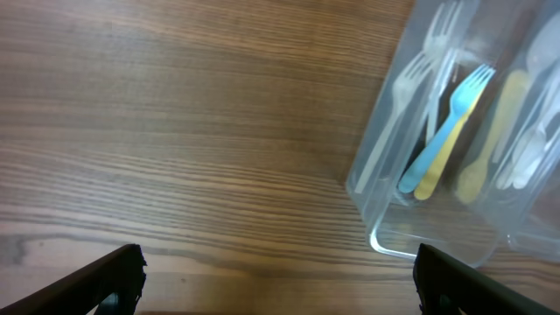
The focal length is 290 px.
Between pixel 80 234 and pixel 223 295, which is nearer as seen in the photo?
pixel 80 234

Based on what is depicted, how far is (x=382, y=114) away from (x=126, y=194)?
29.8 centimetres

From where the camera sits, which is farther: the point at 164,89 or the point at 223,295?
the point at 223,295

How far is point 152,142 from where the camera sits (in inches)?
11.74

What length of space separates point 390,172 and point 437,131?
7.1cm

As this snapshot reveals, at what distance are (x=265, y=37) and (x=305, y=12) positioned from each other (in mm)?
45

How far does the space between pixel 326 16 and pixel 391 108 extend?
120 millimetres

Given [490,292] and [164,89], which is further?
[164,89]

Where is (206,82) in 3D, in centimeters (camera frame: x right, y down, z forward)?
(-7.5, -7.6, 28.5)

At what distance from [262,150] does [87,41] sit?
196mm

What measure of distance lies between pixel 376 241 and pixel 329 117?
17.9 centimetres

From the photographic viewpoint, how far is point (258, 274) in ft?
1.20

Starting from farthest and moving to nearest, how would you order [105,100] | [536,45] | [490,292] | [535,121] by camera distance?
[535,121] > [536,45] > [105,100] > [490,292]

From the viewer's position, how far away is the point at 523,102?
32.6cm

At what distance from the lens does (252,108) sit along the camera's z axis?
29.8 centimetres

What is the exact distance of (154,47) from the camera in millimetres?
270

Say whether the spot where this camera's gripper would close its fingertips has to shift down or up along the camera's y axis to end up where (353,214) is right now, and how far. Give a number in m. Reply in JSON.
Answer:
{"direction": "down", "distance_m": 0.036}

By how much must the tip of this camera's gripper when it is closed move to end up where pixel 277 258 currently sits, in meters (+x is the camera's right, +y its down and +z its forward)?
(-0.002, 0.094, 0.266)

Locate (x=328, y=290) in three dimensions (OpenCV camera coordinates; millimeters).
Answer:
(65, 180, 385)

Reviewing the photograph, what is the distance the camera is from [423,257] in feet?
0.29

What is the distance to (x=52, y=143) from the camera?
0.944ft

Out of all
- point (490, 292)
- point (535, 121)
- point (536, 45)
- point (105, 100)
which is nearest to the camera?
point (490, 292)

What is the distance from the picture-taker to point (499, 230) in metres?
0.39

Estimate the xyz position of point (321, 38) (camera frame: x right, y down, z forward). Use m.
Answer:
(0.041, -0.119, 0.283)

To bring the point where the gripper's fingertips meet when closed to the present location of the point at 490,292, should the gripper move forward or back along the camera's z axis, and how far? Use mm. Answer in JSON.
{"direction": "back", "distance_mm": 33}

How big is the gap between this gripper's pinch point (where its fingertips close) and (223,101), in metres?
0.23

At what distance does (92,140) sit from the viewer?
0.955 feet
